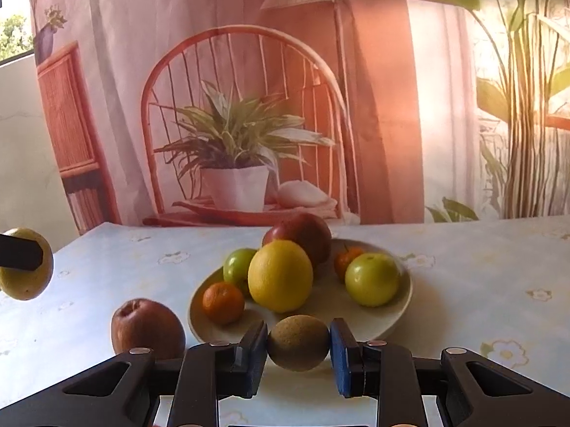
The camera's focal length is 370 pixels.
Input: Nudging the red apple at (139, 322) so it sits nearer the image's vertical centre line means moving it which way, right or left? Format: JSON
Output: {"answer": "right"}
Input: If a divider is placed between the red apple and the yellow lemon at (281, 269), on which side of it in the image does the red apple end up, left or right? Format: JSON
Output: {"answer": "left"}
